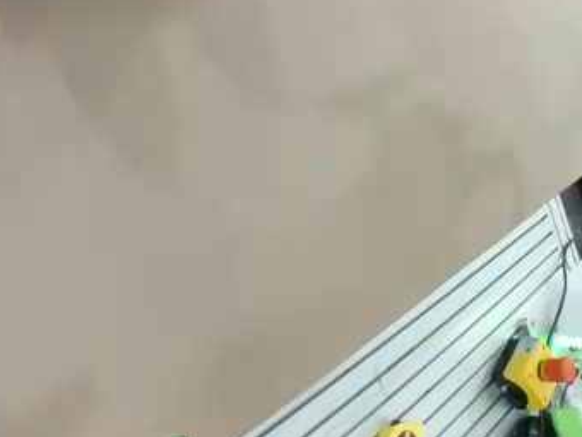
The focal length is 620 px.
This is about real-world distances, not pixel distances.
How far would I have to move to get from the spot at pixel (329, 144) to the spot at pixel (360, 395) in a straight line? 308 millimetres
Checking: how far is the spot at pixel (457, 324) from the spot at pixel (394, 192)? 316 millimetres
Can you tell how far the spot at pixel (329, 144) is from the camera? 517 millimetres
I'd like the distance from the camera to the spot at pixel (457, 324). 795 millimetres
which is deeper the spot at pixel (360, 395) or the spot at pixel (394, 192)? the spot at pixel (360, 395)
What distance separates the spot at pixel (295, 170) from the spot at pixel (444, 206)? 184 millimetres
